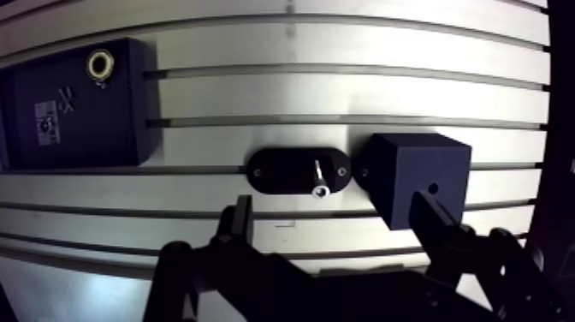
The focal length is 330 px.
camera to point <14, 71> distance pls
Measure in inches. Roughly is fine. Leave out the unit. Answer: 12
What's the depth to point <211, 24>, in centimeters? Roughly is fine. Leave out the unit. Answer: 30
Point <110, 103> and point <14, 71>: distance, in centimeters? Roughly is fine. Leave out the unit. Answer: 16
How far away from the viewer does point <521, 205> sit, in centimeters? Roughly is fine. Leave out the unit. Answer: 34
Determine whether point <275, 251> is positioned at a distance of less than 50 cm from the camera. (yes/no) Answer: Yes.
